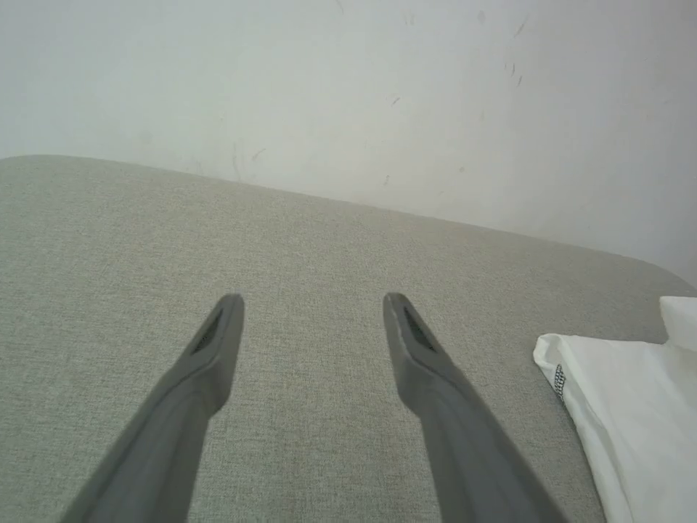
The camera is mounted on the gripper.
Depth to the spot at pixel (610, 360), please.
[A] 0.288 m [B] 0.423 m
[A]
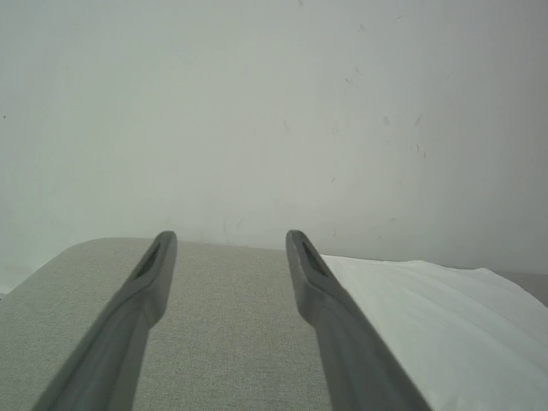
Depth to the spot at pixel (196, 29), please.
[A] 3.843 m [B] 0.522 m [C] 1.975 m [D] 1.015 m
[B]
